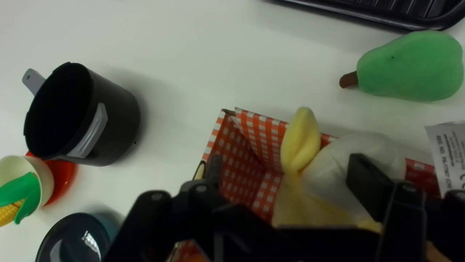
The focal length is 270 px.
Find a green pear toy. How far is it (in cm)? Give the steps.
Position in the image: (413, 65)
Edge pixels: (399, 98), (405, 35)
Size in pixels = √((405 − 399)² + (98 − 35)²) = 63 px
Physical size ≈ 5.8 cm
Distance = focal length × physical size / size in pixels = 270 × 5.8 / 63 = 24.9 cm
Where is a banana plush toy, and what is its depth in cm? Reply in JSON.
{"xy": [300, 145], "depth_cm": 18.1}
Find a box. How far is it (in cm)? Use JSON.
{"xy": [233, 160], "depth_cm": 24.7}
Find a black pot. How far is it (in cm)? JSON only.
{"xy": [118, 120], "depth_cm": 30.2}
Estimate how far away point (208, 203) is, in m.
0.108
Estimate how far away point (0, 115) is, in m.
0.463
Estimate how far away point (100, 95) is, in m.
0.286
